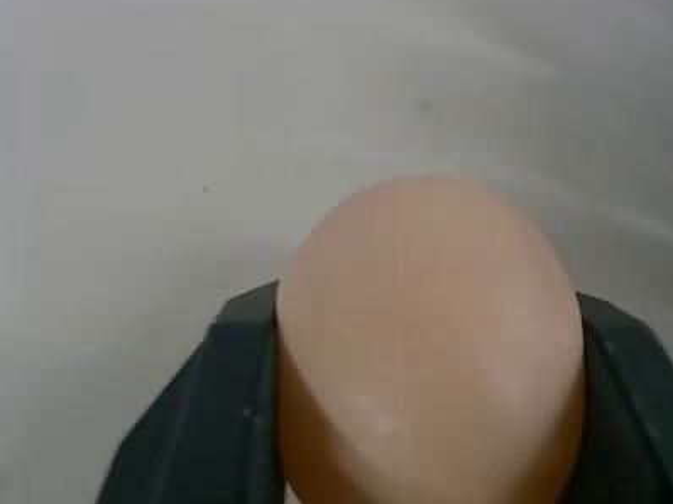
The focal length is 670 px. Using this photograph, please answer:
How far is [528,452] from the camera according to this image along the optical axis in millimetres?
67

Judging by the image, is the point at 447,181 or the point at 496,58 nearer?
the point at 447,181

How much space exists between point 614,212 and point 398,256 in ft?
0.24

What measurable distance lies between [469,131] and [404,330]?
8.5cm

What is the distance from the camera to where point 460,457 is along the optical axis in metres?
0.07

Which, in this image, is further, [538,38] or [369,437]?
[538,38]

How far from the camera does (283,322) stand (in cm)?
7.8

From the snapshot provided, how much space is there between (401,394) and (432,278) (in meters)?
0.01

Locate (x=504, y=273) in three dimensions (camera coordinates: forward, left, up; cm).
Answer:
(7.4, -1.9, -0.2)

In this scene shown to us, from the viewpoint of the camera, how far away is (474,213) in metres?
0.08

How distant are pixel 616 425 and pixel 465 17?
0.417 feet

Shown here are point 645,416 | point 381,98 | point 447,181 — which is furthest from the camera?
point 381,98

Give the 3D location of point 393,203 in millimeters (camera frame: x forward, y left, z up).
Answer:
(82, -7, 6)

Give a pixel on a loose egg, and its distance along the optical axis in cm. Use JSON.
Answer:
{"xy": [430, 371], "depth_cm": 6.8}

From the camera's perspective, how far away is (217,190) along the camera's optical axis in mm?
135

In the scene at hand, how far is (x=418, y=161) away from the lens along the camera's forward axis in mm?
140

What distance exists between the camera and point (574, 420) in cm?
7.1

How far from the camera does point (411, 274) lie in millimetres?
73
